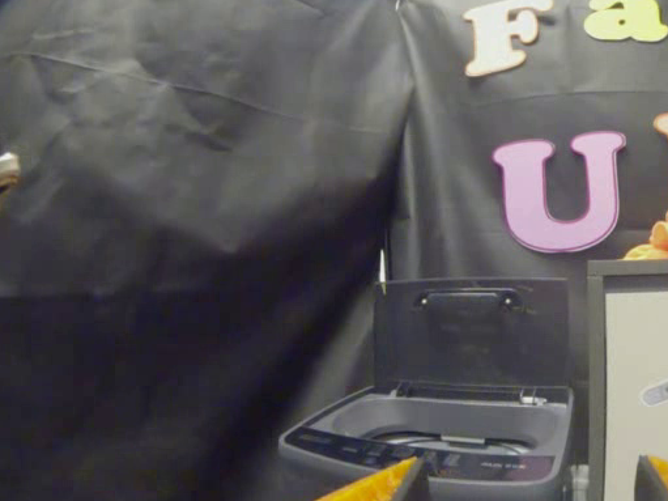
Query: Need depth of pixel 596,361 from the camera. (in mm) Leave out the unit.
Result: 309
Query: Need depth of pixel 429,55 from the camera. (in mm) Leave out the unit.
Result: 1044
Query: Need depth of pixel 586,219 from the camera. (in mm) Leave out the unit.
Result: 773
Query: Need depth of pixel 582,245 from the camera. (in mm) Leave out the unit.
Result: 774
